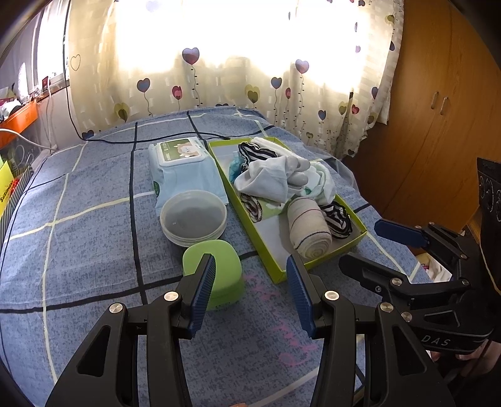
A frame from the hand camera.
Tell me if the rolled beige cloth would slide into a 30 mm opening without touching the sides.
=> No
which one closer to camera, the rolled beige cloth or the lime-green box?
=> rolled beige cloth
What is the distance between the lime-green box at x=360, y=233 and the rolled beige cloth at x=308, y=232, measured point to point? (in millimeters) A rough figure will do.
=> 106
